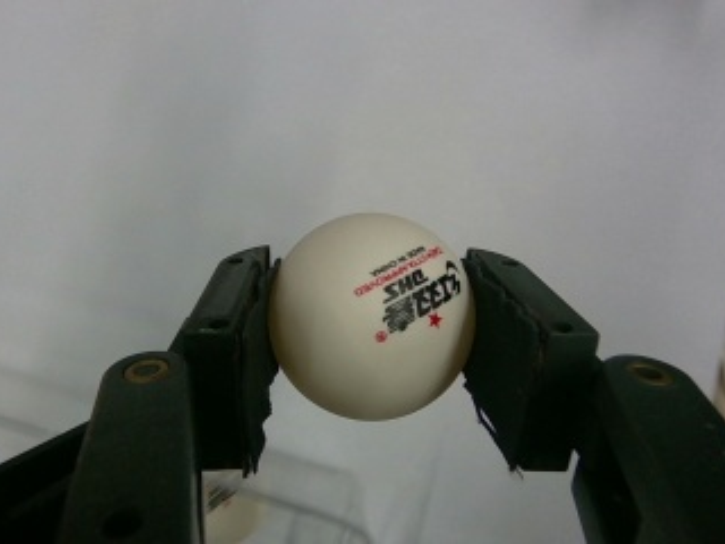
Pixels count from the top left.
Q: Depth of pixel (48, 39) from the viewer in m? No need to be exact. Reply in plain English.
A: 0.26 m or so.
Q: How long would a straight line from pixel (692, 180) to the ball located at (374, 313) be in m? No need to be exact. Reply in plain English.
A: It comes to 0.28 m.
Q: Where along the depth axis is the ball located at (374, 313), counting from the camera in m? No need to be exact. Reply in plain English.
A: Estimated at 0.07 m.
